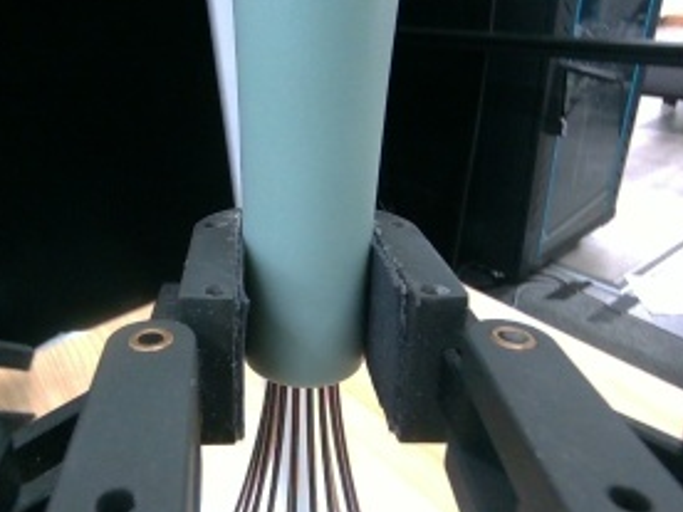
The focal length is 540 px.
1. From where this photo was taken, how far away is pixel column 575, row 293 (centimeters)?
177.8 centimeters
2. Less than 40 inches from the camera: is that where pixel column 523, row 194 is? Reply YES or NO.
NO
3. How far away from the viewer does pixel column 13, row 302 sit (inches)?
45.1 inches
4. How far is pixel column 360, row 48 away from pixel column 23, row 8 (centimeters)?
114.8 centimeters
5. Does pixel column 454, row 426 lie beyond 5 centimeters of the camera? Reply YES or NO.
YES
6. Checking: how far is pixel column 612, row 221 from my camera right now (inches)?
85.9 inches
